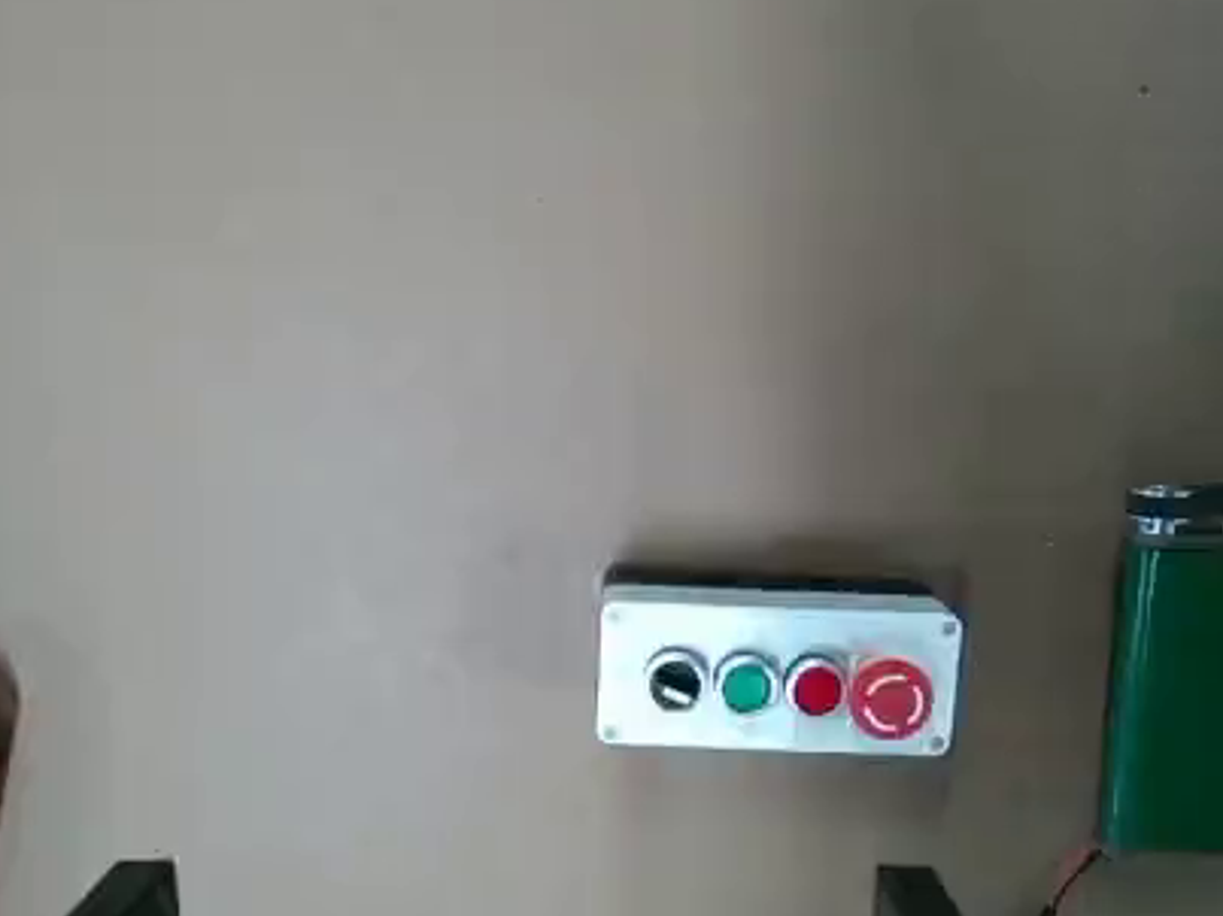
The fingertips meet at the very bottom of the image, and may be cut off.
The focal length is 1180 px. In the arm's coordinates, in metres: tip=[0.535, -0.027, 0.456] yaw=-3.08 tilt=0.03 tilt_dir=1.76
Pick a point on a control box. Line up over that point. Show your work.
Control box: at (778, 668)
Going straight down, the gripper lands at: (592, 461)
Offset right in the picture ≈ 0.088 m
Offset up in the picture ≈ -0.091 m
Picture right, in the arm's axes = (cos(yaw), sin(yaw)) = (cos(-3.08), sin(-3.08)) = (-0.998, -0.062)
Picture up, in the arm's axes = (-sin(yaw), cos(yaw)) = (0.062, -0.998)
Move = offset right × picture right + offset up × picture up = 0.088 × (-0.998, -0.062) + (-0.091) × (0.062, -0.998) = (-0.093, 0.085) m
Target = tip + move = (0.535, -0.027) + (-0.093, 0.085) = (0.442, 0.058) m
Length of the move = √((-0.093)² + 0.085²) = 0.126 m
Lined up before the move (within 0.02 m)? 0.126 ≥ 0.02, so no
